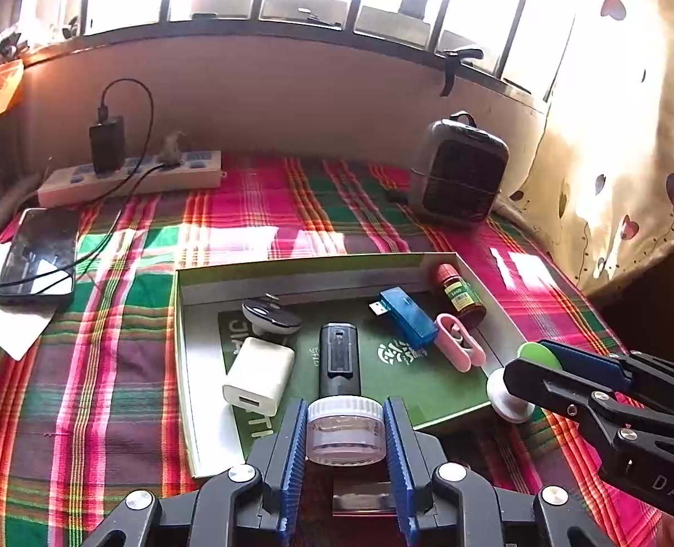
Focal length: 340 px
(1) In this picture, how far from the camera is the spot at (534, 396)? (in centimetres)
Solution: 12.8
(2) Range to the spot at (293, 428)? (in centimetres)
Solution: 9.6
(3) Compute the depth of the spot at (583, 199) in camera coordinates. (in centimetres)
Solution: 50.5
